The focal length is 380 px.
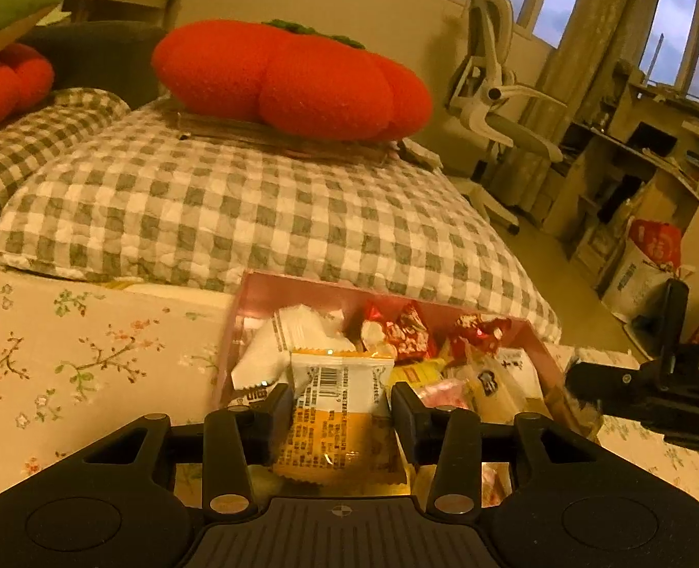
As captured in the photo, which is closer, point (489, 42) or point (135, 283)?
point (135, 283)

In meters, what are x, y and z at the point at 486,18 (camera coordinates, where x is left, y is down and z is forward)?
(-0.541, -1.057, 1.181)

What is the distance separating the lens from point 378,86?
0.363m

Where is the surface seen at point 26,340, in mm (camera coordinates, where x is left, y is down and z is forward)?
(215, 35, 187)

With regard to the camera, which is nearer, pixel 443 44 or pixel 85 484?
pixel 85 484

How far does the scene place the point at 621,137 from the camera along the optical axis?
178.7 cm

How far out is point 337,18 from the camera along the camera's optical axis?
64.04 inches

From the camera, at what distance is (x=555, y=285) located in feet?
4.852

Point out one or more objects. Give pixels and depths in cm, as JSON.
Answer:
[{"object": "orange-and-white packet", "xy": [339, 419], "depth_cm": 13.4}, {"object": "checked cushion", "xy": [239, 201], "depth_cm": 29.2}, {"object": "floral cloth", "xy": [59, 356], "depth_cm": 19.2}]

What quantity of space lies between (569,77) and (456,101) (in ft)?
2.870

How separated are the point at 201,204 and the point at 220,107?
0.137 meters

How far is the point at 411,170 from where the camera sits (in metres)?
0.528

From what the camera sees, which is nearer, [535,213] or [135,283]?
[135,283]

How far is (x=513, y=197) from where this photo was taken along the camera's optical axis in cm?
206.1

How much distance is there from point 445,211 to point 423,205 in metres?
0.026

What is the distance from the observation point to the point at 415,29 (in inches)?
66.57

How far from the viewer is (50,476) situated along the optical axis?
53mm

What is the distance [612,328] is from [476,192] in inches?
33.96
